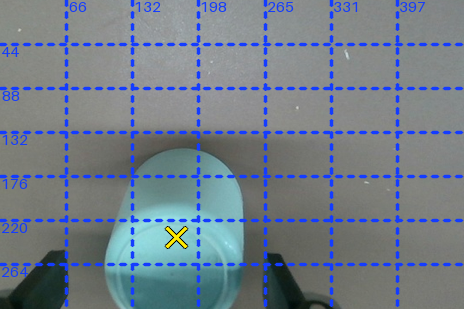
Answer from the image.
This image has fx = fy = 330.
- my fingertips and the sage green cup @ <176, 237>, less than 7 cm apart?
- yes
